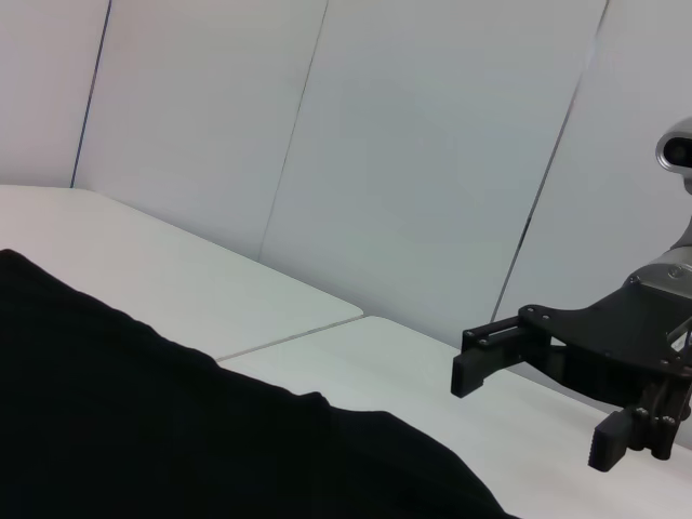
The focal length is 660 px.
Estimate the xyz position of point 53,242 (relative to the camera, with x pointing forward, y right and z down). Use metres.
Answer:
(0.813, -0.349, -0.025)

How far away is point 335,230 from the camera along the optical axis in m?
0.980

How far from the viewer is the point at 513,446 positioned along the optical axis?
2.104 ft

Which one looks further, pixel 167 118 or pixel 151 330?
pixel 167 118

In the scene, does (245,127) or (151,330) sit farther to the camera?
(245,127)

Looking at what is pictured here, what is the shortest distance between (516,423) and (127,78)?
0.826 m

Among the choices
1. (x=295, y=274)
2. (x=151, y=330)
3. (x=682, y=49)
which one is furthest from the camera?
(x=295, y=274)

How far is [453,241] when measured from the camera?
912 millimetres

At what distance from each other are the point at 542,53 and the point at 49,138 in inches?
30.77

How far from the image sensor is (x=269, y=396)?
55.1 cm

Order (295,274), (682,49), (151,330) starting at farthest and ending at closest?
(295,274) > (682,49) > (151,330)

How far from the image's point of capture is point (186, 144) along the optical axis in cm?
106.9

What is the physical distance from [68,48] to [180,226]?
13.27 inches

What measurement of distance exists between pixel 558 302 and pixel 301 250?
379 mm

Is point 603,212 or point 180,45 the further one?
point 180,45

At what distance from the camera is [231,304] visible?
79.2 centimetres

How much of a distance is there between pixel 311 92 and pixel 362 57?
0.091 metres

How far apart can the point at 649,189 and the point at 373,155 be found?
36.1 centimetres

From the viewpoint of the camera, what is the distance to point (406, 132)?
925mm

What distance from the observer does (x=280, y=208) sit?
1.013 meters

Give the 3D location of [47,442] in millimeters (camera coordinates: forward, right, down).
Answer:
(419, -183, 113)

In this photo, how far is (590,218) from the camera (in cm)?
83.9

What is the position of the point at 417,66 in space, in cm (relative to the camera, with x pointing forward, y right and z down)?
(91.1, 10.9, -27.1)
